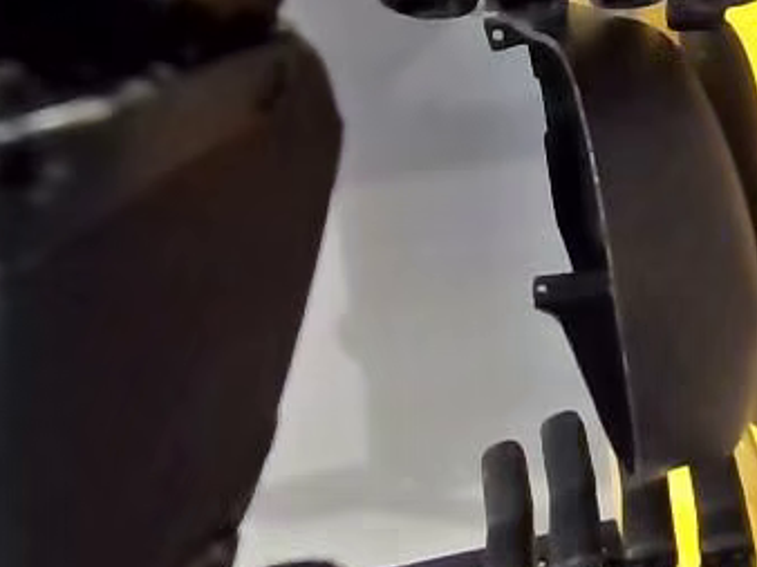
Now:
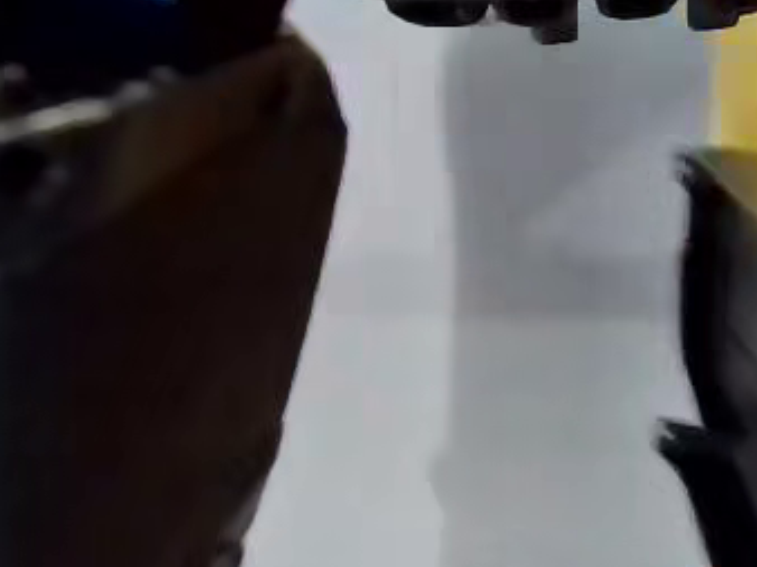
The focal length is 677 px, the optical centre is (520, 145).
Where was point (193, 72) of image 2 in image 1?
on the gripper
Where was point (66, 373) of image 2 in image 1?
on the gripper
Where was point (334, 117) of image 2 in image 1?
on the gripper
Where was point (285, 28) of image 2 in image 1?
on the gripper
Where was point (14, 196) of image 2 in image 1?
on the gripper
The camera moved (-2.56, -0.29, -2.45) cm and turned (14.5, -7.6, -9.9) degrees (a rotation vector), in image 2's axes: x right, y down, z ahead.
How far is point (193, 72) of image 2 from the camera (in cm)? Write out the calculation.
Same point in image 1: it moves with the camera, so can't triangulate
Depth by eye ≈ 5.2 cm
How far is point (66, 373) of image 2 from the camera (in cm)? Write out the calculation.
Same point in image 1: it moves with the camera, so can't triangulate
Depth by eye ≈ 4.7 cm
